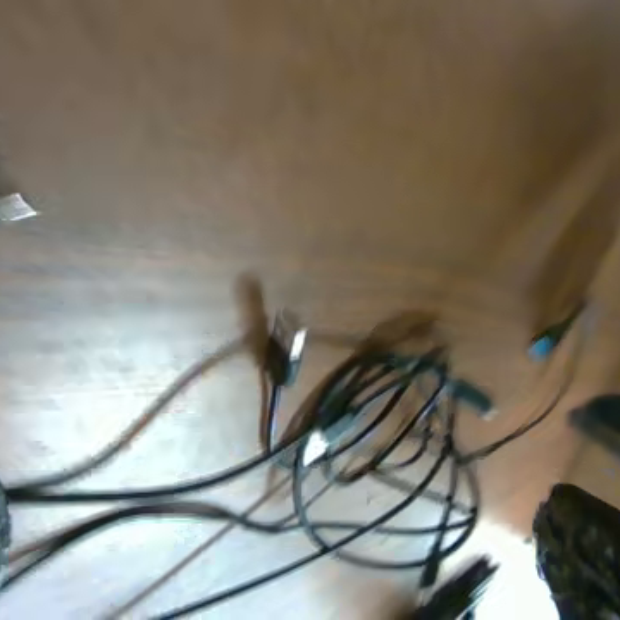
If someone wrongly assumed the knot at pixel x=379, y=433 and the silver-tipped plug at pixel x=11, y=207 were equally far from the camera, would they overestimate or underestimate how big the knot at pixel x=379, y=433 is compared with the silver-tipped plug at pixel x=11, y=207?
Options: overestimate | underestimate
underestimate
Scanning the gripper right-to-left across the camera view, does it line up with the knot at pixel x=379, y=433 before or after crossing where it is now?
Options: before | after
before
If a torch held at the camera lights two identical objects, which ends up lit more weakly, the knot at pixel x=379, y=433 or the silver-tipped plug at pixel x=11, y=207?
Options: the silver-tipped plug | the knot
the knot
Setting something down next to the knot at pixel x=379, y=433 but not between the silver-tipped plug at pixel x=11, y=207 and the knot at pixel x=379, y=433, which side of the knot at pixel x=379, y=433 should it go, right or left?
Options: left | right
right
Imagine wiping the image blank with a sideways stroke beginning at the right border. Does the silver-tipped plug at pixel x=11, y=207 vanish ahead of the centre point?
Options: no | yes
no
